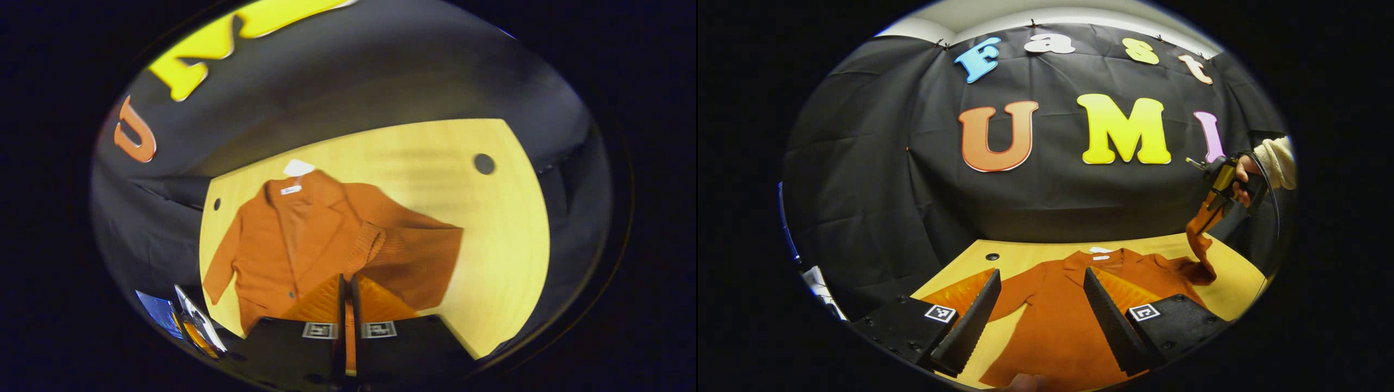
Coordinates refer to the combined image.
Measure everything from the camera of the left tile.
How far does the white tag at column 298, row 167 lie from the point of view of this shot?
around 429 millimeters

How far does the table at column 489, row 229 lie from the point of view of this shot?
around 241 millimeters

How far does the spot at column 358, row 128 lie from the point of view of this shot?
around 388 millimeters

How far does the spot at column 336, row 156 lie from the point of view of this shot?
around 407 millimeters

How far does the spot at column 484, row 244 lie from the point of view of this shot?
around 236 millimeters

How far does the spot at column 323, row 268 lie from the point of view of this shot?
around 307 millimeters

